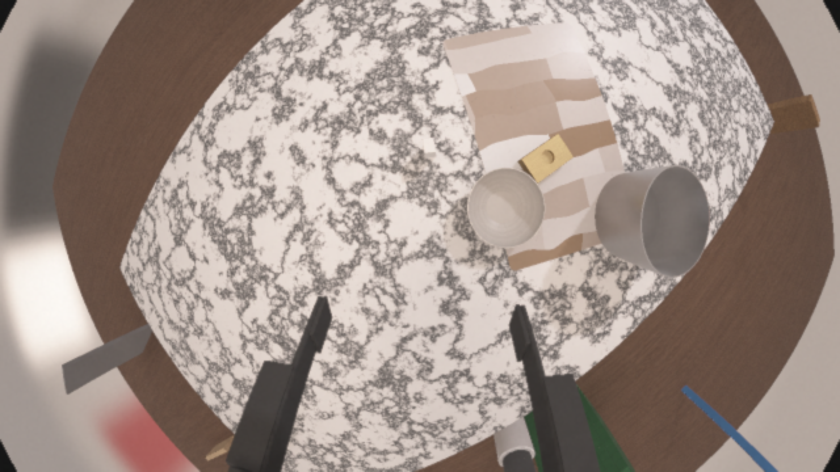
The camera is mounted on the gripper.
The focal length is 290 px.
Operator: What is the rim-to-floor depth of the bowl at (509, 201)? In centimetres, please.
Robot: about 4.3 cm
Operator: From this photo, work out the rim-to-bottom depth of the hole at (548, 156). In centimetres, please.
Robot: about 0.9 cm
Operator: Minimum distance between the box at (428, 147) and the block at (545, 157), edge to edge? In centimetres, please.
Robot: about 13.9 cm
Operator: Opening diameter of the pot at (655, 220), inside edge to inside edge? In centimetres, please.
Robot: about 16.7 cm
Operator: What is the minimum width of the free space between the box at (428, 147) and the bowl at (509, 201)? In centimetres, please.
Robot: about 7.7 cm
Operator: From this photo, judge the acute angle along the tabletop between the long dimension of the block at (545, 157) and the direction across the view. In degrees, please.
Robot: about 35°
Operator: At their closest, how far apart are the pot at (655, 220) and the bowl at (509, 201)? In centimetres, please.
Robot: about 11.8 cm
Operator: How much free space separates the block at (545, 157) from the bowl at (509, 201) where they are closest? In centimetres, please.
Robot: about 0.9 cm
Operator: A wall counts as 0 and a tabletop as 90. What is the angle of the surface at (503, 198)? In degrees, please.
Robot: about 89°
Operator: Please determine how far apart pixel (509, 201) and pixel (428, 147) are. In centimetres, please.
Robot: about 16.5 cm
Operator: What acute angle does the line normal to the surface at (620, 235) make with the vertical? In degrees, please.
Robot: about 89°
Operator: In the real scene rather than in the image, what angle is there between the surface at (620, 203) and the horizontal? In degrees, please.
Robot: about 89°
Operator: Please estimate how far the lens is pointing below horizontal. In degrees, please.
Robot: about 82°
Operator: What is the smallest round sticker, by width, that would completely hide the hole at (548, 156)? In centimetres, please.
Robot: about 2.4 cm
